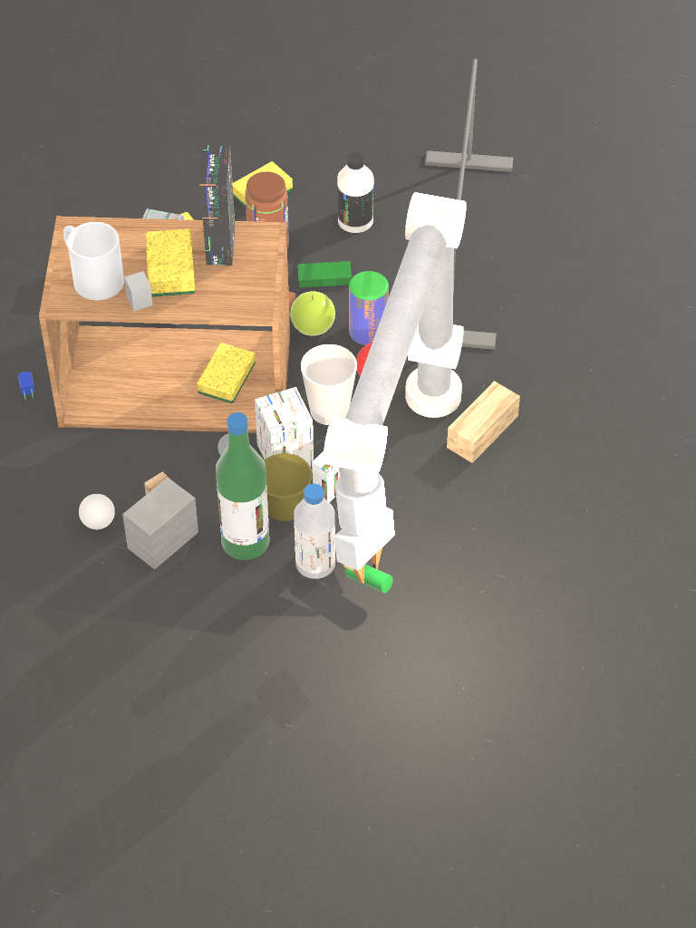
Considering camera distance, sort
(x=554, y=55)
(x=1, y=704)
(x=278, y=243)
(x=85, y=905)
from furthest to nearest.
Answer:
(x=554, y=55) → (x=278, y=243) → (x=1, y=704) → (x=85, y=905)

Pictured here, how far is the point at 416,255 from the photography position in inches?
118.62

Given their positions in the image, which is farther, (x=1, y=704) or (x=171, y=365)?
(x=171, y=365)

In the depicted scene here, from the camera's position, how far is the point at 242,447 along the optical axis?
3062 mm

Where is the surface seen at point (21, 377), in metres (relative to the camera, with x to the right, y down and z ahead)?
(-0.546, -0.145, 3.450)

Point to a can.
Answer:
(366, 304)

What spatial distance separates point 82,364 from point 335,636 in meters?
0.69

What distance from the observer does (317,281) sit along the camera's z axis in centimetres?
359.7

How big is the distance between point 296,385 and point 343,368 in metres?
0.11

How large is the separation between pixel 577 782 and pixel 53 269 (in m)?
1.14

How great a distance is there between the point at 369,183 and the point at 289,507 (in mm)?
677

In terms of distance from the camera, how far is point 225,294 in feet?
10.59

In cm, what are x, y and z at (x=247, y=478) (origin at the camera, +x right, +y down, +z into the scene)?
(-15.0, 2.1, 309.6)

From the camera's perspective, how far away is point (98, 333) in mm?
3531

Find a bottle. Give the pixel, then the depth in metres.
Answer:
[355, 195], 3.617 metres

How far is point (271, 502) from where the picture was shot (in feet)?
10.66

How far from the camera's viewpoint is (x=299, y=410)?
10.775 ft

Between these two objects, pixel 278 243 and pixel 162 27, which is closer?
pixel 278 243

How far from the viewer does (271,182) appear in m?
3.56
